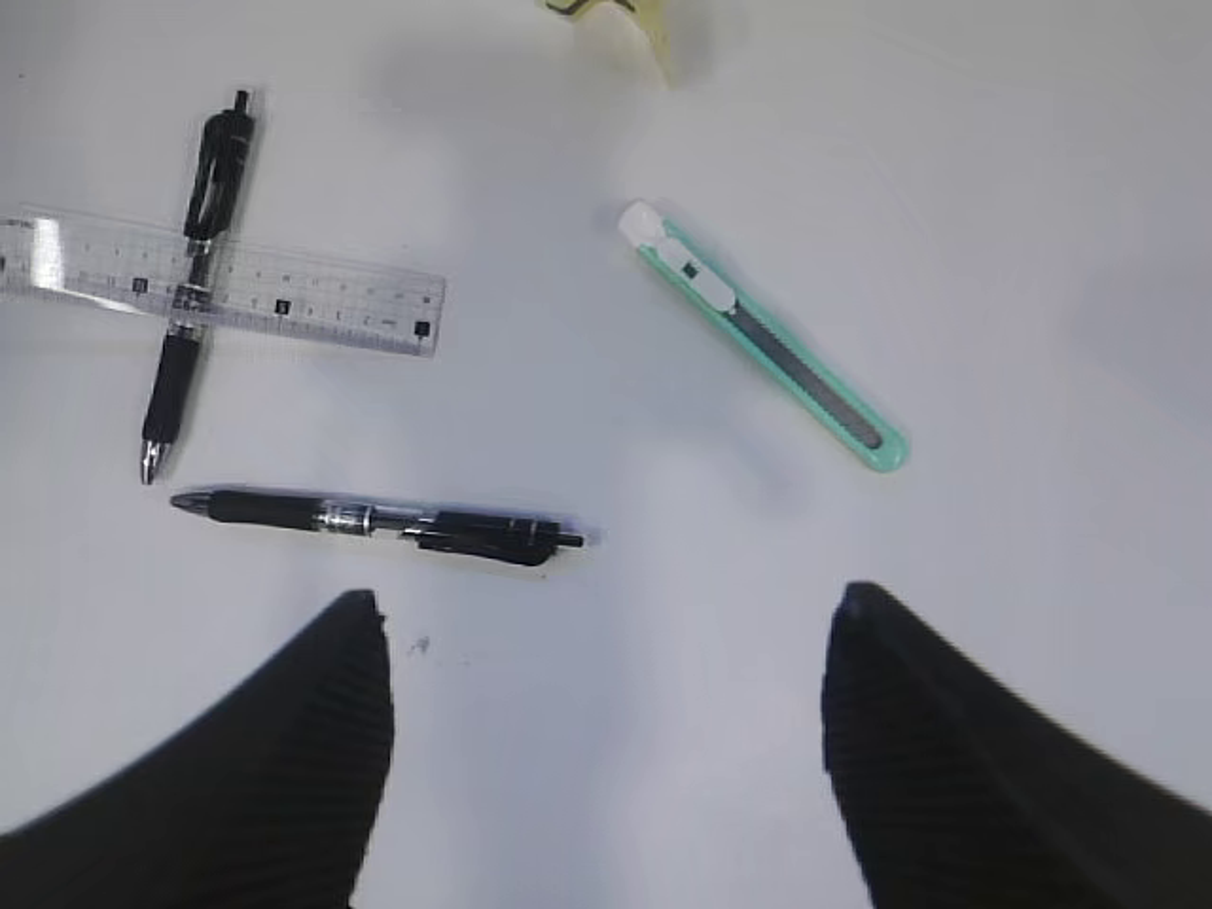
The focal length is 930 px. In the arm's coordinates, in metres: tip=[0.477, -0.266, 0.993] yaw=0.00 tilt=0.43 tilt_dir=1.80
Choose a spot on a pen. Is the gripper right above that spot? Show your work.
Pen: pixel (519, 540)
Going straight down, the gripper lands at: (651, 483)
Offset right in the image ≈ -0.045 m
Offset up in the image ≈ -0.019 m
Image right, in the arm's axes = (cos(yaw), sin(yaw)) = (cos(0.00), sin(0.00)) = (1.000, 0.000)
Image up, in the arm's axes = (-sin(yaw), cos(yaw)) = (0.000, 1.000)
Move = offset right × image right + offset up × image up = -0.045 × (1.000, 0.000) + (-0.019) × (0.000, 1.000) = (-0.045, -0.019) m
Goal = tip + move = (0.477, -0.266) + (-0.045, -0.019) = (0.432, -0.285) m
Distance to move = √((-0.045)² + (-0.019)²) = 0.049 m
Lined up (within 0.02 m)? 0.049 ≥ 0.02, so no
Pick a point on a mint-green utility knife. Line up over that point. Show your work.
Mint-green utility knife: pixel (654, 235)
Going straight down, the gripper lands at: (651, 483)
Offset right in the image ≈ 0.002 m
Offset up in the image ≈ 0.086 m
Image right, in the arm's axes = (cos(yaw), sin(yaw)) = (cos(0.00), sin(0.00)) = (1.000, 0.000)
Image up, in the arm's axes = (-sin(yaw), cos(yaw)) = (0.000, 1.000)
Move = offset right × image right + offset up × image up = 0.002 × (1.000, 0.000) + 0.086 × (0.000, 1.000) = (0.002, 0.086) m
Goal = tip + move = (0.477, -0.266) + (0.002, 0.086) = (0.479, -0.180) m
Distance to move = √(0.002² + 0.086²) = 0.086 m
Lined up before moving (within 0.02 m)? 0.086 ≥ 0.02, so no
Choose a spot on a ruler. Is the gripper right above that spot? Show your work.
Ruler: pixel (106, 264)
Going straight down, the gripper lands at: (651, 483)
Offset right in the image ≈ -0.202 m
Offset up in the image ≈ 0.081 m
Image right, in the arm's axes = (cos(yaw), sin(yaw)) = (cos(0.00), sin(0.00)) = (1.000, 0.000)
Image up, in the arm's axes = (-sin(yaw), cos(yaw)) = (0.000, 1.000)
Move = offset right × image right + offset up × image up = -0.202 × (1.000, 0.000) + 0.081 × (0.000, 1.000) = (-0.202, 0.081) m
Goal = tip + move = (0.477, -0.266) + (-0.202, 0.081) = (0.275, -0.185) m
Distance to move = √((-0.202)² + 0.081²) = 0.218 m
Lined up (within 0.02 m)? 0.218 ≥ 0.02, so no
